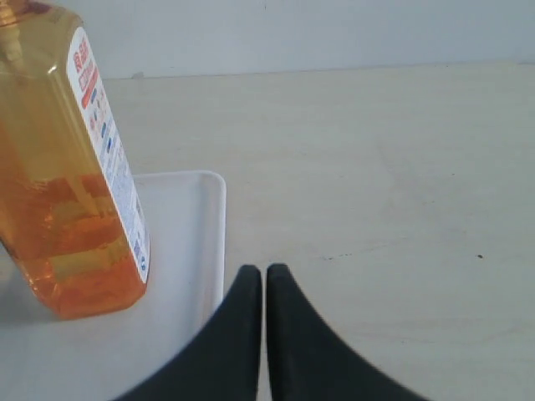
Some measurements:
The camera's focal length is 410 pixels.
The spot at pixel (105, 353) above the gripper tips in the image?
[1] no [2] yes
1
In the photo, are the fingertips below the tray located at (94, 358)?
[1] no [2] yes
1
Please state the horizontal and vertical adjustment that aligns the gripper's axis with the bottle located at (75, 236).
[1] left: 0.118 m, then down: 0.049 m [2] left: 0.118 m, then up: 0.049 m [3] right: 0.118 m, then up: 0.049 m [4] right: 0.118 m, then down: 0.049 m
1
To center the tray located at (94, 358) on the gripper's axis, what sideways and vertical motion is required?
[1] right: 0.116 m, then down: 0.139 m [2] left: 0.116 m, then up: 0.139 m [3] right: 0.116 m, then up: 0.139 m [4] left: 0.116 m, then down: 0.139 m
4
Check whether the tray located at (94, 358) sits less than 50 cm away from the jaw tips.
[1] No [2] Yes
2
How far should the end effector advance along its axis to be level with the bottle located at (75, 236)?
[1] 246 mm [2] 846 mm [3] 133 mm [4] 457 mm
3
